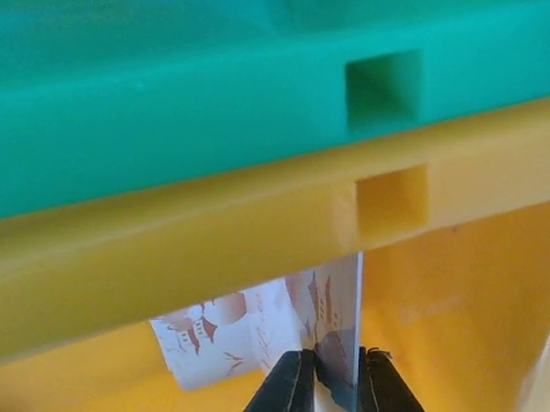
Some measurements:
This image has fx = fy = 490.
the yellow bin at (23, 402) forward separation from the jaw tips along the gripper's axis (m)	0.03
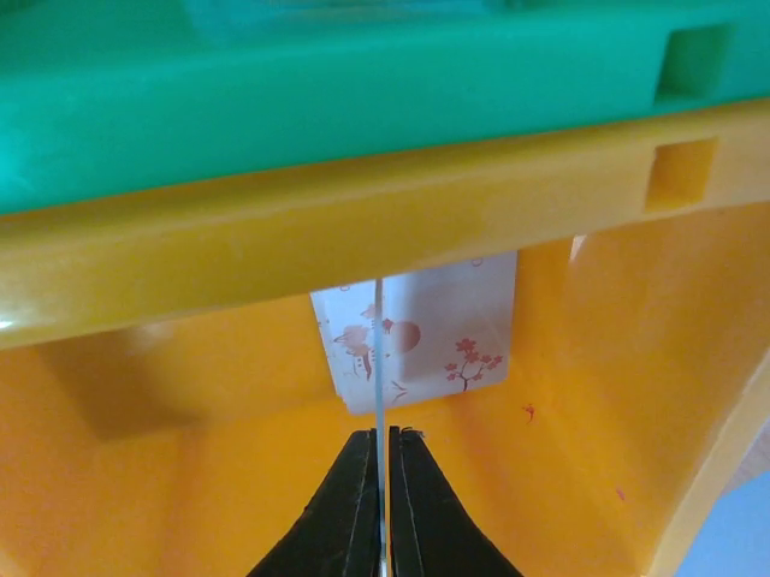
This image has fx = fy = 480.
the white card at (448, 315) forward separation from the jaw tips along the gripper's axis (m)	0.05
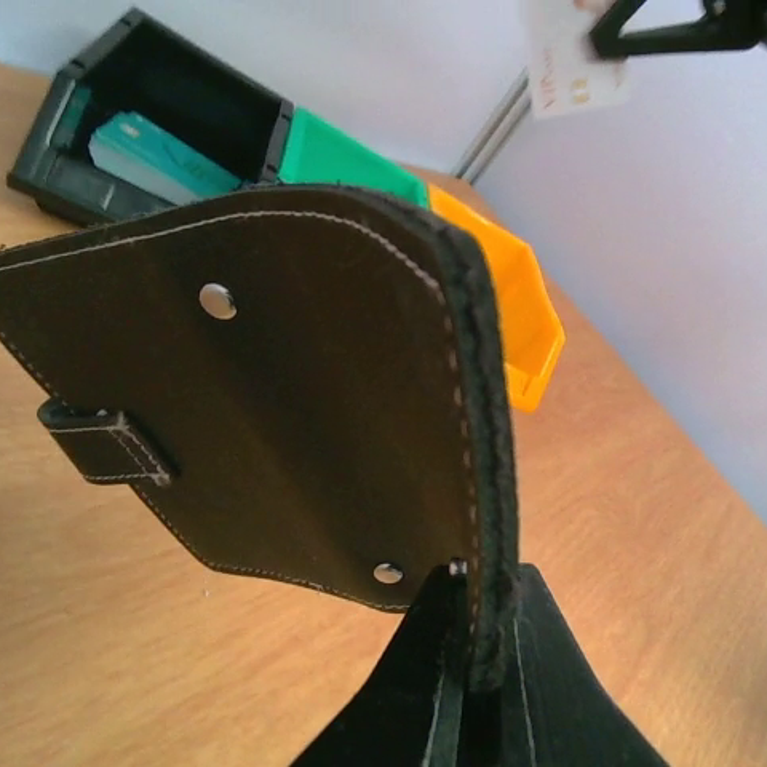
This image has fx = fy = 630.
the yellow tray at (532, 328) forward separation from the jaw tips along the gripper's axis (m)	0.42
